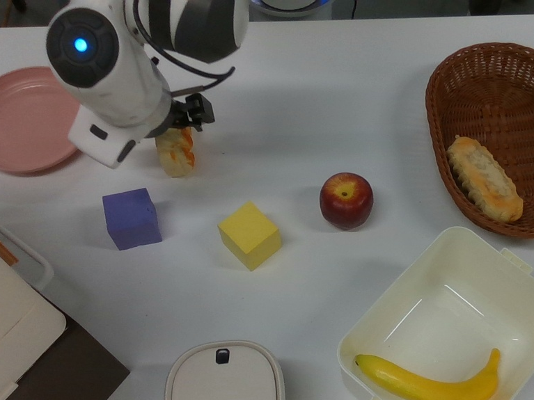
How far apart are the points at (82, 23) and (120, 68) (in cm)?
5.0
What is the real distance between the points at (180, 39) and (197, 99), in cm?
19.3
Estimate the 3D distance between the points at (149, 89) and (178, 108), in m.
0.167
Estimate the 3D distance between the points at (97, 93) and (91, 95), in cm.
0.7
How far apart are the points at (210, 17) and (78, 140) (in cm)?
23.0
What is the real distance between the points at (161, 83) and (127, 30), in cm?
10.5
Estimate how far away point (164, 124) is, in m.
0.780
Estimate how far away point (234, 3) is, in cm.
62.4
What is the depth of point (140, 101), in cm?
65.7
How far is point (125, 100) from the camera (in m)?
0.629
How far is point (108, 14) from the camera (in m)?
0.577
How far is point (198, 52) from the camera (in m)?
0.645
